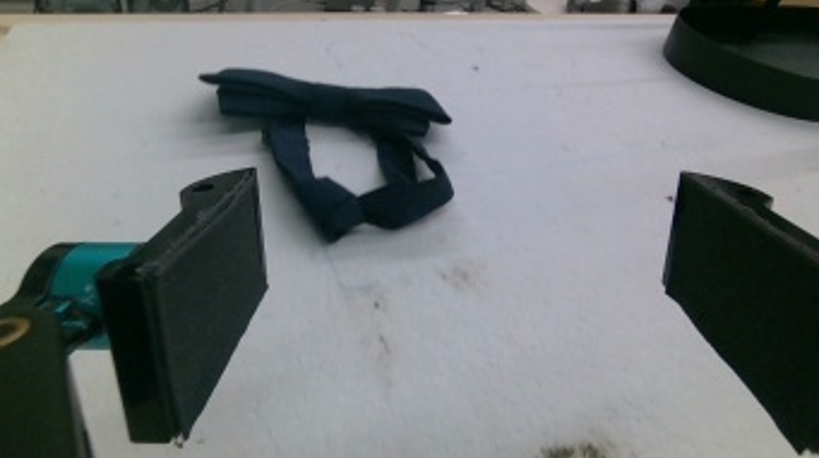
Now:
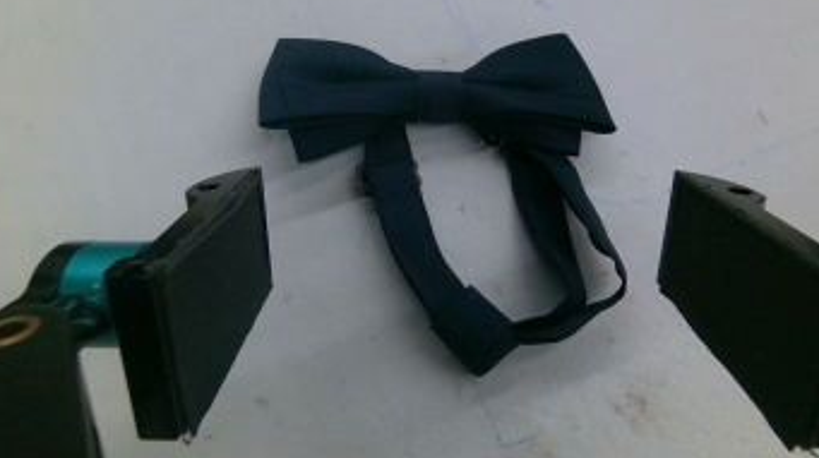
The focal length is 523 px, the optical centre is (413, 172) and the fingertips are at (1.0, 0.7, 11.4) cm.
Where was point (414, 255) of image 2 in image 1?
[295, 168]
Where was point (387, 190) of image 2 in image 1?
[282, 139]
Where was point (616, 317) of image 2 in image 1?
[449, 228]
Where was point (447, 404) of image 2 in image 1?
[301, 261]
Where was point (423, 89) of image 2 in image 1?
[318, 88]
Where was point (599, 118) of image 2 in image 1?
[440, 113]
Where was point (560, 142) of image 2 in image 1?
[413, 127]
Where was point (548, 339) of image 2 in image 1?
[390, 224]
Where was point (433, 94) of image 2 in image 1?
[325, 94]
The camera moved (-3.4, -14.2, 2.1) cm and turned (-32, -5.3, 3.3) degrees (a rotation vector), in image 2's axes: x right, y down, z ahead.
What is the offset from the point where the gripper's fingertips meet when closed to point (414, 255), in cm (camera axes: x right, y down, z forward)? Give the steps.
In image 1: (295, 168)
Lens distortion: small
With the camera's turn undone = (295, 168) rotated by (32, 5.3, -3.3) degrees = (320, -150)
Parallax in y = -150 − 255 = -405 px
Pixels from centre = -150 − 172 = -322 px
Depth = (focal length × move down − pixels from centre × move ahead) / parallax = (523 × (-14.2) − (-322) × 2.1) / (-405) = (-7426.6 − (-676.2)) / (-405) = -6750.4 / (-405) = 16.7 cm
Right of the camera = (x − centre x) × depth / focal length = (414 − 413) × 16.7 / 523 = 0.0 cm
Down from the camera = (y − centre y) × depth / focal length = (255 − 172) × 16.7 / 523 = 2.7 cm
From the fingertips = (right, down, depth) − fingertips = (0.0, 2.7, 16.7) − (1.0, 0.7, 11.4) = (-1.0, 2.0, 5.3) cm
Between the fingers? no
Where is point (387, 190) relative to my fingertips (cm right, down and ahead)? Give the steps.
In image 1: (282, 139)
Lens distortion: small
With the camera's turn undone = (282, 139) rotated by (32, 5.3, -3.3) degrees = (299, -189)
Parallax in y = -189 − 190 = -379 px
Pixels from centre = -189 − 172 = -361 px
Depth = (focal length × move down − pixels from centre × move ahead) / parallax = (523 × (-14.2) − (-361) × 2.1) / (-379) = (-7426.6 − (-758.1)) / (-379) = -6668.5 / (-379) = 17.6 cm
Right of the camera = (x − centre x) × depth / focal length = (387 − 413) × 17.6 / 523 = -0.9 cm
Down from the camera = (y − centre y) × depth / focal length = (190 − 172) × 17.6 / 523 = 0.6 cm
From the fingertips = (right, down, depth) − fingertips = (-0.9, 0.6, 17.6) − (1.0, 0.7, 11.4) = (-1.9, -0.1, 6.2) cm
Between the fingers? no
